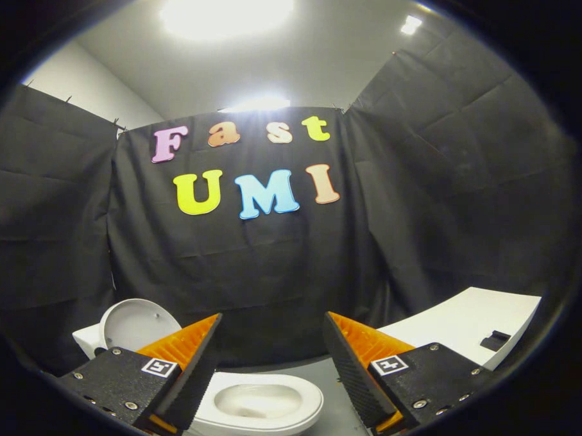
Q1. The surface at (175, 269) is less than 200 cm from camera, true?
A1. yes

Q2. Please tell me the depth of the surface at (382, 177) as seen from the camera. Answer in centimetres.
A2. 111.7 cm

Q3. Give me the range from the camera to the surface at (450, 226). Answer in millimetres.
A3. 681 mm

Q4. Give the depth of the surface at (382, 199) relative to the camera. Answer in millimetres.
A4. 1091 mm

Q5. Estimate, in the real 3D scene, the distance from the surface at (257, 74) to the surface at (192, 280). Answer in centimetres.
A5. 306.6 cm

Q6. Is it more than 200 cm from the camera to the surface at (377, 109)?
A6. no

